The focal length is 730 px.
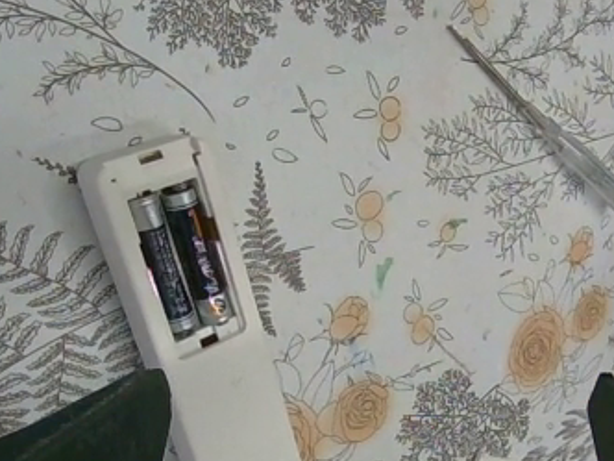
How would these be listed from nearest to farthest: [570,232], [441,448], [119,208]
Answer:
[119,208] < [441,448] < [570,232]

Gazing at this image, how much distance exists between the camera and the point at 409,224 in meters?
0.287

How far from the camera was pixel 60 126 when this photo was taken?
0.705ft

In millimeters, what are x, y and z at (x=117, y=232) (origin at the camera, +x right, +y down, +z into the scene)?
(-51, 1, 206)

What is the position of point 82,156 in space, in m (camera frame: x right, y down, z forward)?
(-0.064, -0.021, 0.219)

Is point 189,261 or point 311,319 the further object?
point 311,319

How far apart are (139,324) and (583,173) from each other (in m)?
0.216

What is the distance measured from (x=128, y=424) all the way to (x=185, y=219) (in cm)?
9.5

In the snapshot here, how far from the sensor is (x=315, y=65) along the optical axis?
25.5 centimetres

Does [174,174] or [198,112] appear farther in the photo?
[198,112]

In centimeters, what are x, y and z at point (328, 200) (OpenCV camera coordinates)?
(0.8, -1.0, 26.6)

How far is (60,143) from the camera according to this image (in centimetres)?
21.5

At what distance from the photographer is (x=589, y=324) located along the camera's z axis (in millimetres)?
361

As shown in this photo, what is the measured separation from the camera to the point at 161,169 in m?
0.212

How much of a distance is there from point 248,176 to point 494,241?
0.124 m

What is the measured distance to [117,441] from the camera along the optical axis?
0.124 meters

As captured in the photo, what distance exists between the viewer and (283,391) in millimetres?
266

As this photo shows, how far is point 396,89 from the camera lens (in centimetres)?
27.5

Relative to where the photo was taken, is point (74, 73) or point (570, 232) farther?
point (570, 232)

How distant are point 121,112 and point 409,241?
121 millimetres

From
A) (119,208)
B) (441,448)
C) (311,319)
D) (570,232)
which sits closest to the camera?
(119,208)

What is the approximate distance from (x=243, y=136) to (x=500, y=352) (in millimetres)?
162

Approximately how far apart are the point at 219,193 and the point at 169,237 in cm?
2.0
